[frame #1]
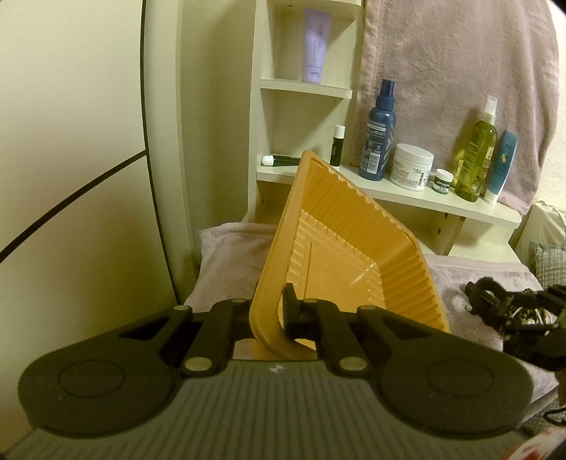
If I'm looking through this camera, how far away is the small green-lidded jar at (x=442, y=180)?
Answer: 35.6 cm
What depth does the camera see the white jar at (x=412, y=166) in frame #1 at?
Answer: 34.1 cm
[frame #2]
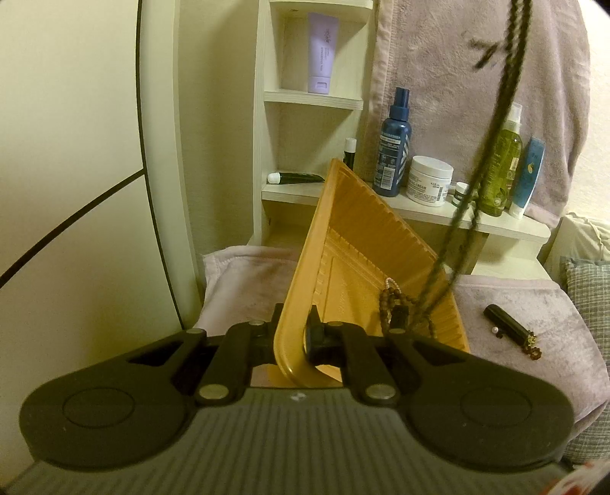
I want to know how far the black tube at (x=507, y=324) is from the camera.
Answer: 29.0 cm
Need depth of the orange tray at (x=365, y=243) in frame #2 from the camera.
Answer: 34.5 cm
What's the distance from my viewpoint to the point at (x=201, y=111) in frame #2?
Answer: 41.0 cm
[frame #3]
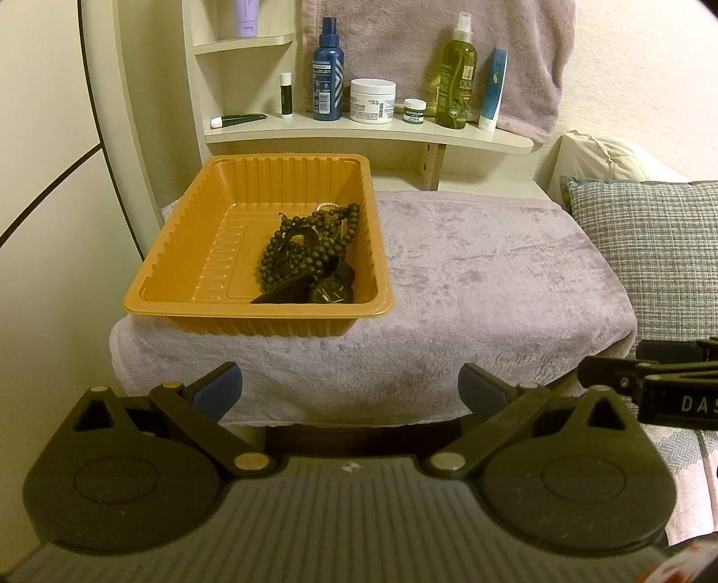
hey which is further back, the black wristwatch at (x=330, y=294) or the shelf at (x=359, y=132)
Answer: the shelf
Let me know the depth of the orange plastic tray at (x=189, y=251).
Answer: 31.6 cm
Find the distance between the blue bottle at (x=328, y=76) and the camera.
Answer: 37.9 cm
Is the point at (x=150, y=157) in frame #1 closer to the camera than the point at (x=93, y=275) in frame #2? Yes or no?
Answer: no
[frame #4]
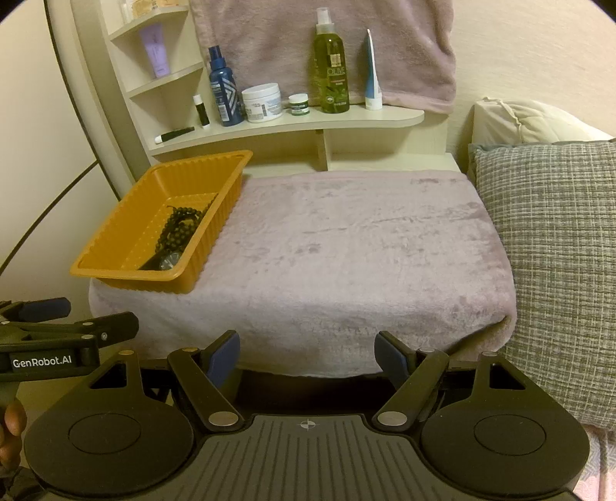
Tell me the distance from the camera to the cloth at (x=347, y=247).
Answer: 33.9 cm
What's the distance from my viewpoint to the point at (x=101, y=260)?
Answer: 34.9 cm
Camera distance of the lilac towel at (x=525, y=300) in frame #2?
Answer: 34.4 cm
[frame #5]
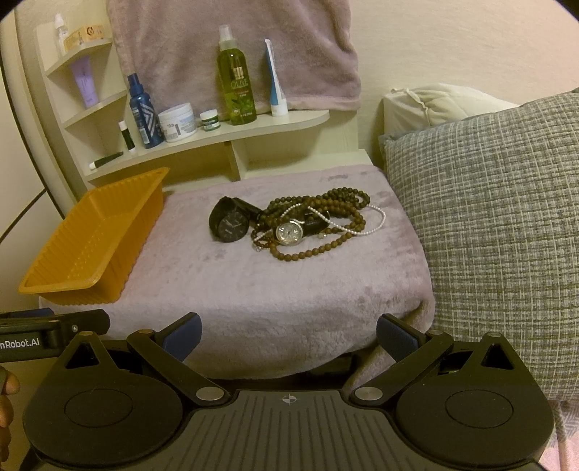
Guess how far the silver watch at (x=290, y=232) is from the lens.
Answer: 31.4 cm
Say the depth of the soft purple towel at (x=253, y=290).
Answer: 28.0 cm
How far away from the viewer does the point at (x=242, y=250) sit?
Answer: 32.8 cm
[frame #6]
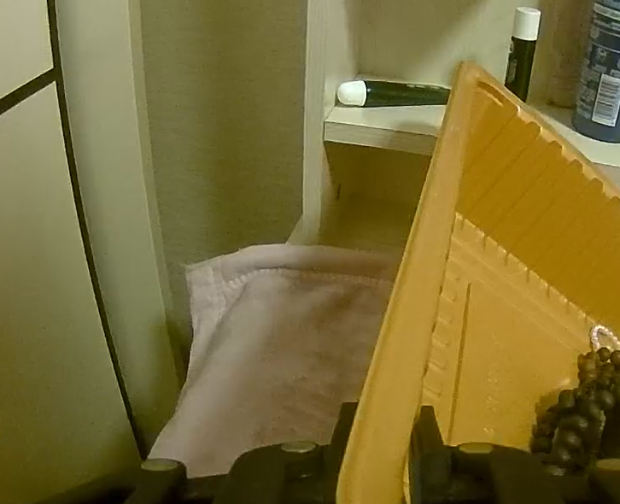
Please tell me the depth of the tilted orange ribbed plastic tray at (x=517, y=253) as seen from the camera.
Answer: 32.5 cm
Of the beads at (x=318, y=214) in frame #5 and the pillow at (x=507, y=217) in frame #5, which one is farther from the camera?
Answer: the beads
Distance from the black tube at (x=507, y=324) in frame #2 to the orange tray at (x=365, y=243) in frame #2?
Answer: 22.6 cm
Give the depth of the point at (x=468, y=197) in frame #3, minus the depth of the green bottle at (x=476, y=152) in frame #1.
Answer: 15.4 cm
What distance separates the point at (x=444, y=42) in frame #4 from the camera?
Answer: 31.7 cm
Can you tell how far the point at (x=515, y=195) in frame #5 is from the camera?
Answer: 20.0 cm
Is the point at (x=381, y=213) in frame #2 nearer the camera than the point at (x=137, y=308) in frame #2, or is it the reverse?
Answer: the point at (x=381, y=213) in frame #2
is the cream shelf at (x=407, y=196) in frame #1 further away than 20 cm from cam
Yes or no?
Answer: yes
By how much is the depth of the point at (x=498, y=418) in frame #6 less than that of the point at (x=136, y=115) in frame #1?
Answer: 13.3 cm
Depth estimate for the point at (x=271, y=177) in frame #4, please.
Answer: 47.9 cm
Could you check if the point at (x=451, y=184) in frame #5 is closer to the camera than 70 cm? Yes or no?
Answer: yes
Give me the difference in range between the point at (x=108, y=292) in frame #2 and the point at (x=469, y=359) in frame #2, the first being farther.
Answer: 29.7 cm
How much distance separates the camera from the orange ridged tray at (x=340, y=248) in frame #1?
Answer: 32.7 cm
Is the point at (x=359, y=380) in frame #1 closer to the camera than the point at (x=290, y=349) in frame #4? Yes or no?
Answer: yes
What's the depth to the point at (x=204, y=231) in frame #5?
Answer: 37.1 cm
